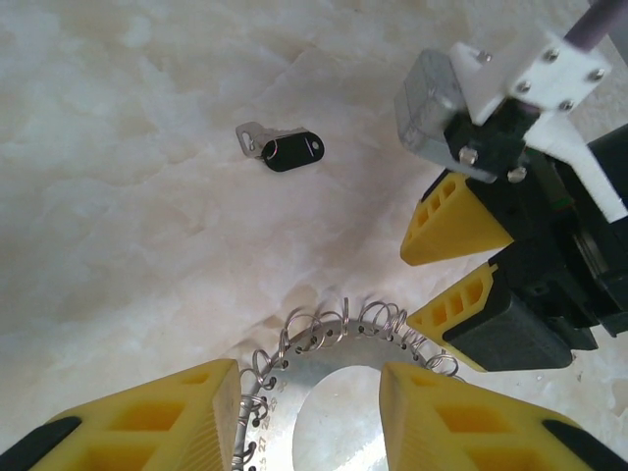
depth at the disc at pixel (324, 368): 23.1 centimetres
distance camera to pixel (392, 117): 31.3 centimetres
farther from camera (pixel (444, 183) vs pixel (439, 97)): Pixel (444, 183)
depth at pixel (504, 227): 19.7 centimetres
3D dist pixel (308, 84) to pixel (504, 227): 17.4 centimetres
